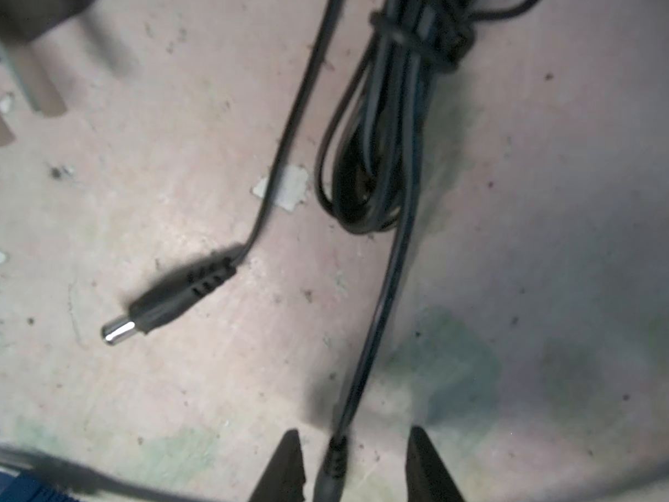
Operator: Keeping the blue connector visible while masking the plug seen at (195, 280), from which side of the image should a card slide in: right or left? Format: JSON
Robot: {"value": "right"}
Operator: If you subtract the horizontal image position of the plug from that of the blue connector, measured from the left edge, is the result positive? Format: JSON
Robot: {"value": "no"}
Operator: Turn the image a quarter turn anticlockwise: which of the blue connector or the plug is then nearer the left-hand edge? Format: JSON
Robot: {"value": "the plug"}
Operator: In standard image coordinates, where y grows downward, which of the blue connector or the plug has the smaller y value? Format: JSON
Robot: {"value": "the plug"}
